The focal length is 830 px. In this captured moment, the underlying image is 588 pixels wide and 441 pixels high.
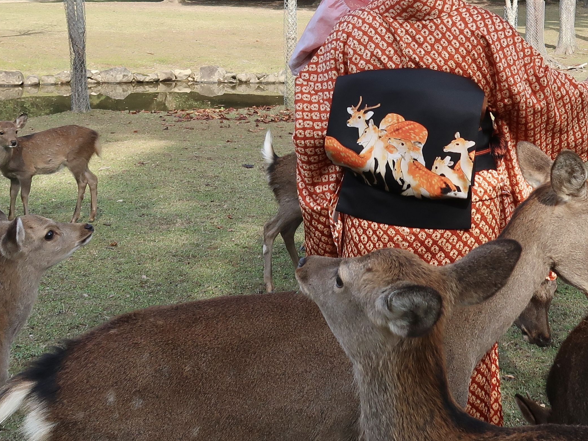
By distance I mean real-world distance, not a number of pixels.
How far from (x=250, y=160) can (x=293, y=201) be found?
356cm

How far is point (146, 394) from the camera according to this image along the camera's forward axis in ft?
7.88

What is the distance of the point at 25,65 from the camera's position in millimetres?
18782

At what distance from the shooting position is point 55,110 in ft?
47.2

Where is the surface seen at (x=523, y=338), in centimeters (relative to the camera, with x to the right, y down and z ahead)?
(130, 67, 466)

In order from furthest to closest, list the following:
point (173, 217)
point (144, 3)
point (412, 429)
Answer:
point (144, 3) > point (173, 217) > point (412, 429)

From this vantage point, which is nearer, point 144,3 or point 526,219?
point 526,219

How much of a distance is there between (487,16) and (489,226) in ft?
2.24

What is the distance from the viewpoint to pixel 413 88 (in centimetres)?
243

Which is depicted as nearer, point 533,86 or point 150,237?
point 533,86

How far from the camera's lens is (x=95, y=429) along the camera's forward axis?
2.38 m

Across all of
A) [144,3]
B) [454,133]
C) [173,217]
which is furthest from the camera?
[144,3]

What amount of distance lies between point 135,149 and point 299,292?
7.78 m

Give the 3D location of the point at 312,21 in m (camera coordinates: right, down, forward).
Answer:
(0.07, -0.79, 3.27)

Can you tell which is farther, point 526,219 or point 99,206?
point 99,206

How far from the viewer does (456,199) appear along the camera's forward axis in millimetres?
2524

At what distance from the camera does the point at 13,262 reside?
163 inches

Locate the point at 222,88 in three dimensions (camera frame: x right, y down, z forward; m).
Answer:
(-1.52, -2.83, 17.87)

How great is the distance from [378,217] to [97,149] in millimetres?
6306

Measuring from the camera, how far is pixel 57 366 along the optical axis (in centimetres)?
251

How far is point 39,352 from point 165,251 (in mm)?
1821

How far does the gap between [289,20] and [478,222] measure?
1201 cm

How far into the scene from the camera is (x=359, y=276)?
6.80 ft
